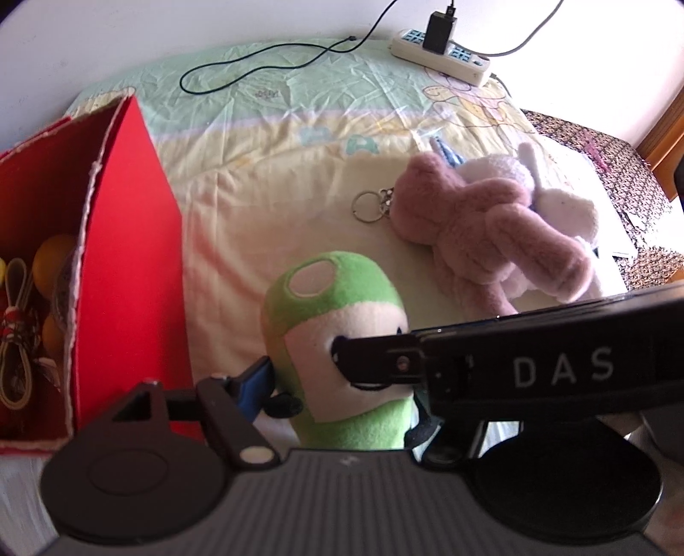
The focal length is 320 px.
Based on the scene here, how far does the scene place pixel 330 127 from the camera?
31.7cm

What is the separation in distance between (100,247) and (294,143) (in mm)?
241

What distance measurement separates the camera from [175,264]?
8.23 inches

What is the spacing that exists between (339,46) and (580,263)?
19.49 inches

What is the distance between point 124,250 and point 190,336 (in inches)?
3.81

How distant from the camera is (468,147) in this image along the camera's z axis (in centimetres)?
33.2

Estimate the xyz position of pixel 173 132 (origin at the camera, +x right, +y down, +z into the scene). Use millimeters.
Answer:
(-207, -176, 295)

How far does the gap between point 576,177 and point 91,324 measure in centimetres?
76.4

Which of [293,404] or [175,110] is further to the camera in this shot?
[175,110]

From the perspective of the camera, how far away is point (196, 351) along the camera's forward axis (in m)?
0.20

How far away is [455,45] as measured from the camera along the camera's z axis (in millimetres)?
391

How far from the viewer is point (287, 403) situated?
0.12m

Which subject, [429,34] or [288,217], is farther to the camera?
[429,34]

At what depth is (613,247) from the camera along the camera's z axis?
0.46 m

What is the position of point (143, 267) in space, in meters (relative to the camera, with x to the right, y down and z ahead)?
(-0.113, -0.009, 0.146)

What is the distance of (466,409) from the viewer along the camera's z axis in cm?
6.4

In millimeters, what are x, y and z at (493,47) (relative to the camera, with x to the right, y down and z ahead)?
(298, -500, 483)

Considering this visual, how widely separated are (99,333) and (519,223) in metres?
0.21

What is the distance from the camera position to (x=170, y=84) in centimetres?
34.3

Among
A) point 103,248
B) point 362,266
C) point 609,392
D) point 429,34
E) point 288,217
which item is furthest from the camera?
point 429,34

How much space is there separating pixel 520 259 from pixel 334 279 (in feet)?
0.36

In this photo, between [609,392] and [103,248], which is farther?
[103,248]

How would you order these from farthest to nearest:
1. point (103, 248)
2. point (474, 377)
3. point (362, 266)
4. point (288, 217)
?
point (288, 217), point (362, 266), point (103, 248), point (474, 377)
